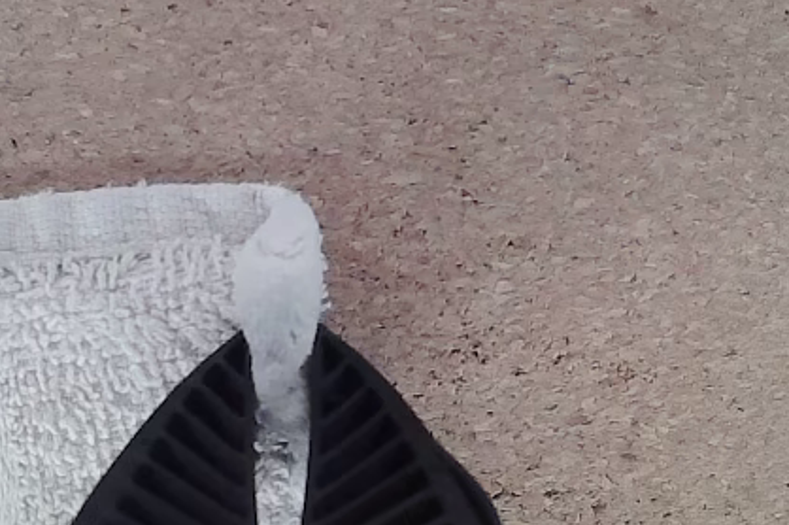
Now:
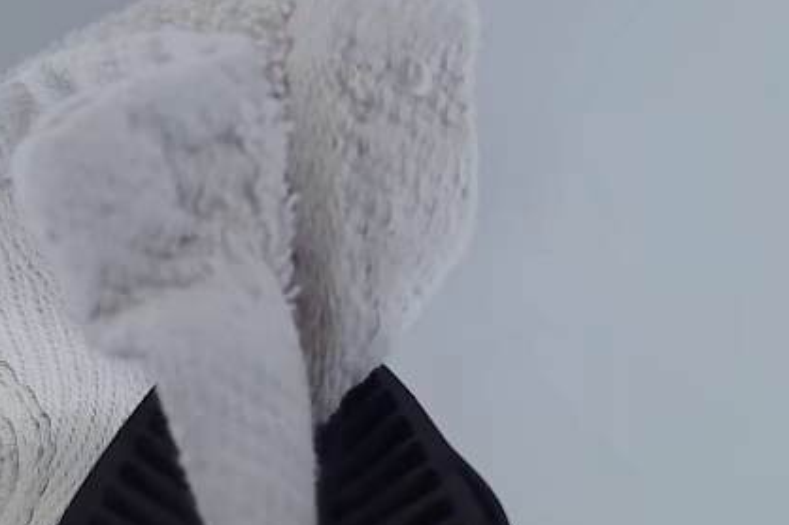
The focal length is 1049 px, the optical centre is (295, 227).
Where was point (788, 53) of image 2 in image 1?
out of view
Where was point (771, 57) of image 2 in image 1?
out of view
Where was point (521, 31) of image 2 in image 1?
out of view
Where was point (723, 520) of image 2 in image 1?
out of view
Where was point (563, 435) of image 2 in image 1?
out of view
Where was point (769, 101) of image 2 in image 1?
out of view
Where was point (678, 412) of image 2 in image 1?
out of view
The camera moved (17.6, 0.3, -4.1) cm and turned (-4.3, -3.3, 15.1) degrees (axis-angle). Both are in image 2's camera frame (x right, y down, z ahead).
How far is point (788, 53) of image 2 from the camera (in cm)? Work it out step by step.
In image 1: out of view, so can't triangulate
Depth ≈ 15.1 cm
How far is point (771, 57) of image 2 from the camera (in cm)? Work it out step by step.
In image 1: out of view, so can't triangulate
Depth ≈ 15.1 cm
